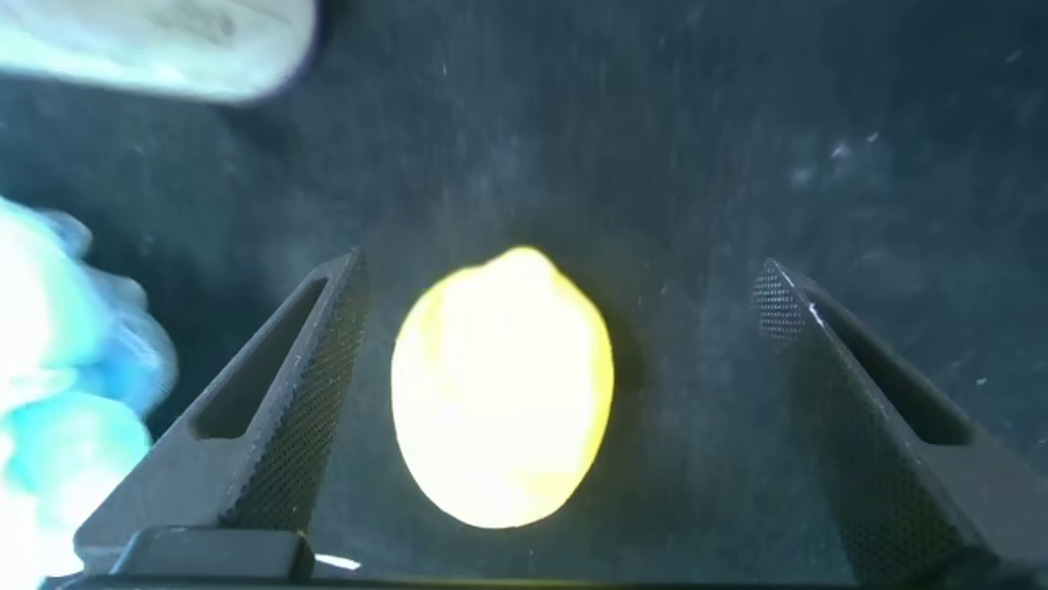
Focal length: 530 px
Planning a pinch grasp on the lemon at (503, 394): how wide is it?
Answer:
Roughly 6.0 cm.
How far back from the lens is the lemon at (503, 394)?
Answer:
Looks like 13.9 cm.
